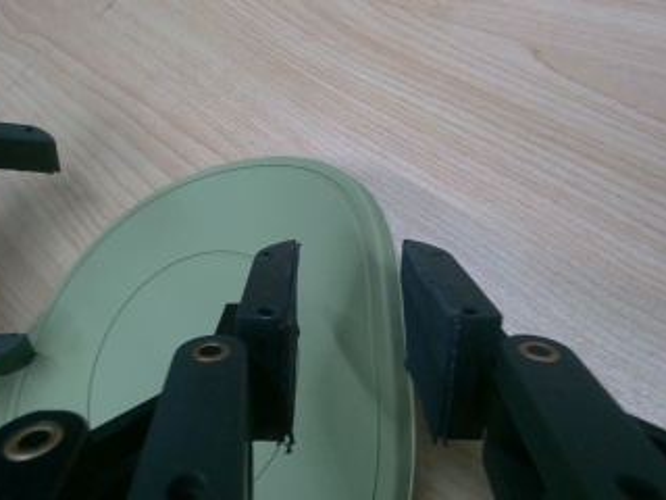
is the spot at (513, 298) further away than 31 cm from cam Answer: no
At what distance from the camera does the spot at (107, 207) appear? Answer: 21.3 cm
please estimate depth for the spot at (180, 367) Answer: 6.4 cm
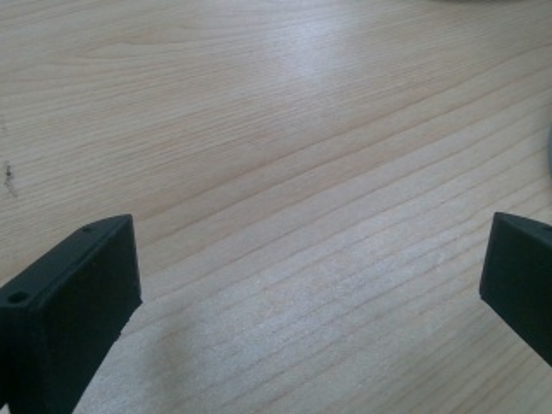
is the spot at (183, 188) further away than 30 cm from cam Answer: no
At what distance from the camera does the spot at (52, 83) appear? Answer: 17.0 cm
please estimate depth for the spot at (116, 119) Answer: 15.9 cm
